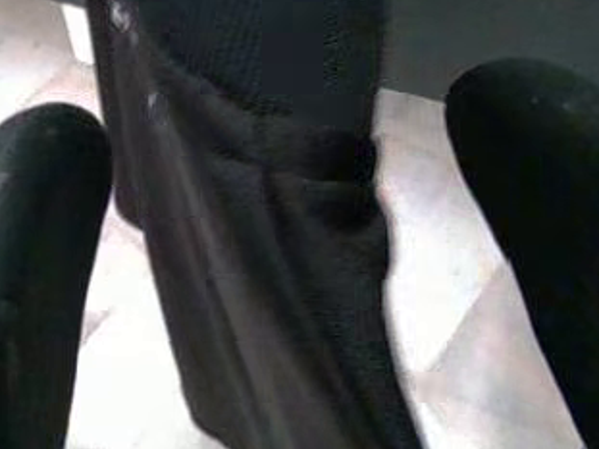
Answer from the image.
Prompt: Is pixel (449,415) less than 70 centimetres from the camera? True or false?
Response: False

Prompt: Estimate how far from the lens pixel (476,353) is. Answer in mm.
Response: Around 887 millimetres

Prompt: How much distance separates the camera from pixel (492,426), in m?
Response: Around 0.848 metres

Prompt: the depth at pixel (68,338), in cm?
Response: Around 7.5 centimetres

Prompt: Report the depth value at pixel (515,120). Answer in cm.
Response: Around 9.0 centimetres

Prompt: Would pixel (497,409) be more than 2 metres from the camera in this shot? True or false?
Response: False

